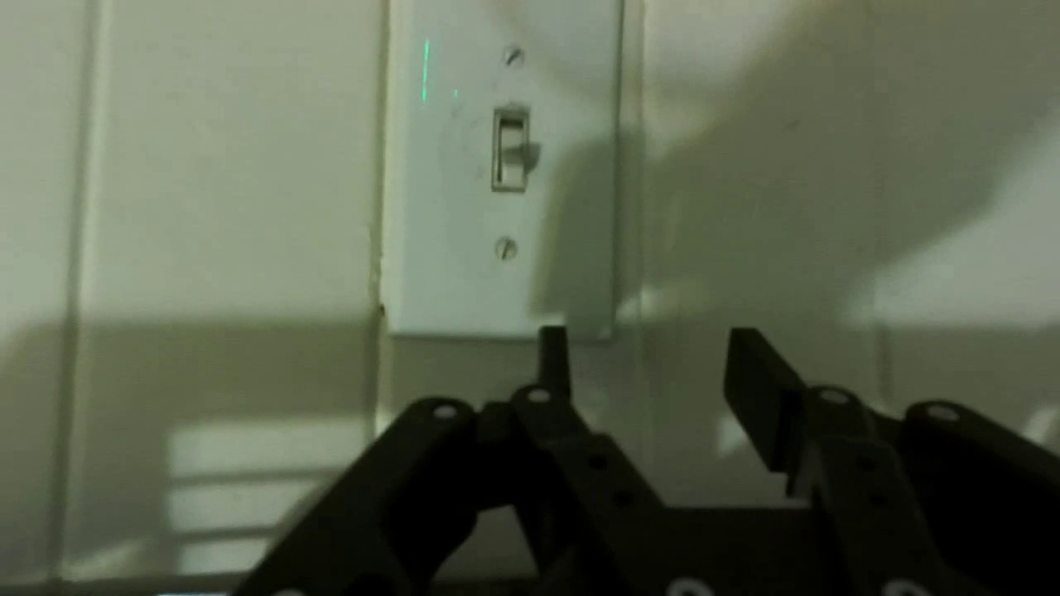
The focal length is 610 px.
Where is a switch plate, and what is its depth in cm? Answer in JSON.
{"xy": [487, 55], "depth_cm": 19.2}
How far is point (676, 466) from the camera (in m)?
0.197
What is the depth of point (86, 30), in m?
0.177
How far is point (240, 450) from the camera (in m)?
0.176
